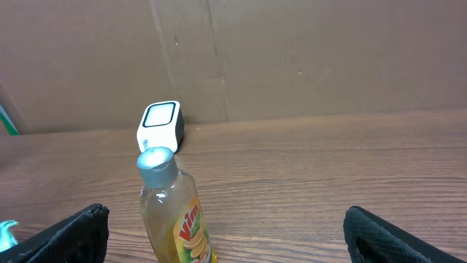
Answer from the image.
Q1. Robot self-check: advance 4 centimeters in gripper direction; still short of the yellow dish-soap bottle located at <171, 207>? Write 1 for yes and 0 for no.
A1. 1

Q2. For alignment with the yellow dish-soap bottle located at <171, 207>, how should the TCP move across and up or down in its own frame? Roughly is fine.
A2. Go 0.05 meters to the left and 0.08 meters down.

